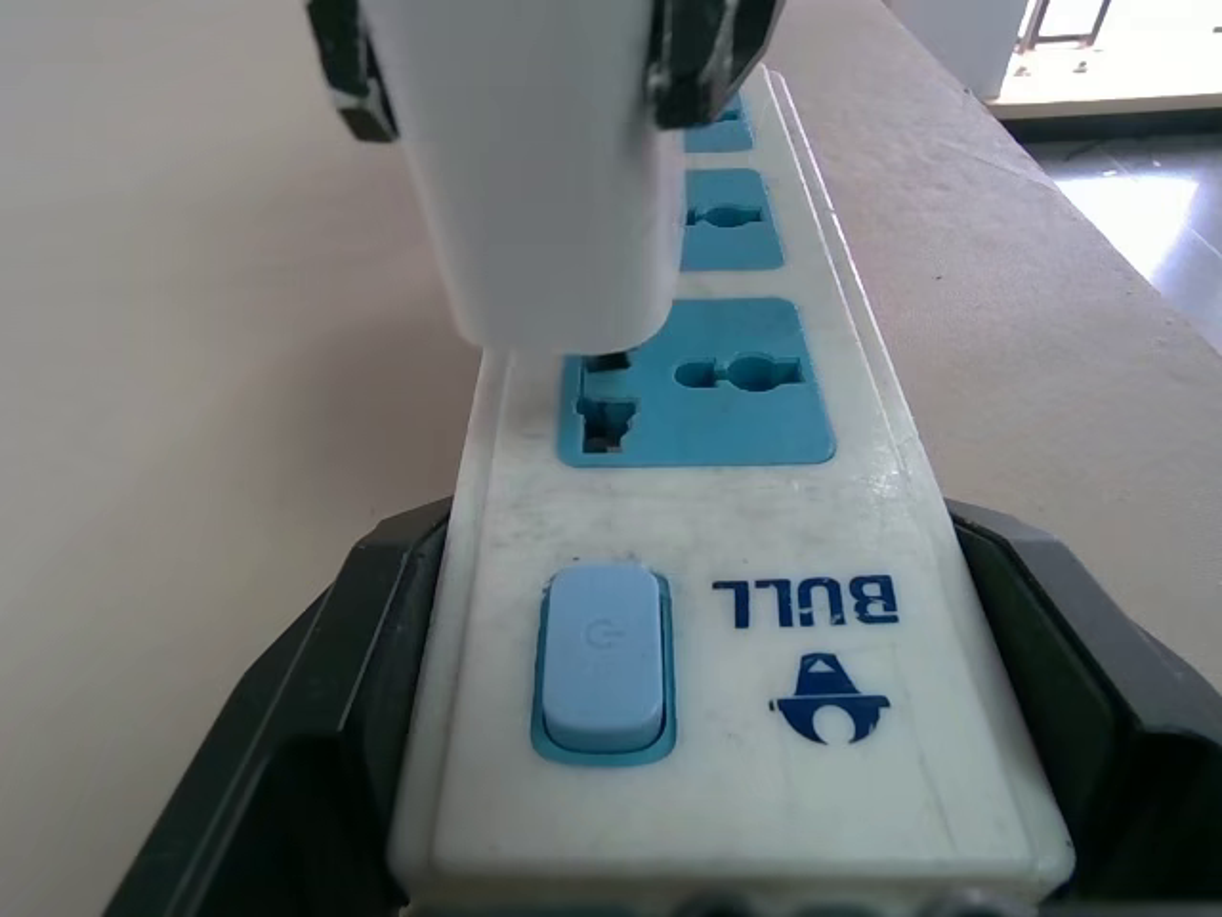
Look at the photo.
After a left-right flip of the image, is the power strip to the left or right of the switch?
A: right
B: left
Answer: B
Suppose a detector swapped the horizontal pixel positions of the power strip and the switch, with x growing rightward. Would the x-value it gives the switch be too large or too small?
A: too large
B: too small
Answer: A
